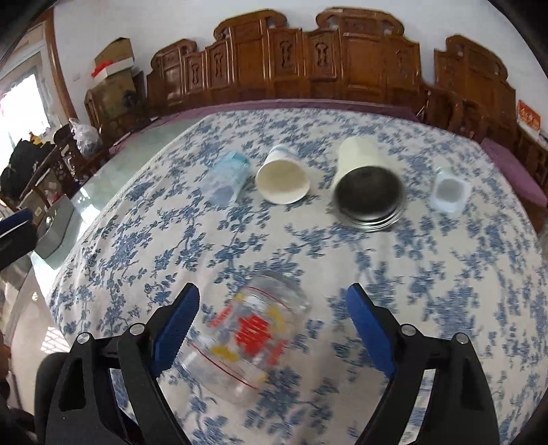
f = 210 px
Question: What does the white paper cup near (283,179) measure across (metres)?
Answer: Probably around 0.075 metres.

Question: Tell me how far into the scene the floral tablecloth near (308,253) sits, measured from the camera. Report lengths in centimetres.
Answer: Maybe 24.0 centimetres.

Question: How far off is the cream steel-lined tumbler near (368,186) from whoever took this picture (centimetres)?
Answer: The camera is 24.6 centimetres from the cream steel-lined tumbler near (368,186).

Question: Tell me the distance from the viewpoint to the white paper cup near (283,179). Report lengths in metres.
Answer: Maybe 0.281 metres.

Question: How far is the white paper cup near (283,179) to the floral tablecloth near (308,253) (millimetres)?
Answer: About 107 millimetres, straight-line.

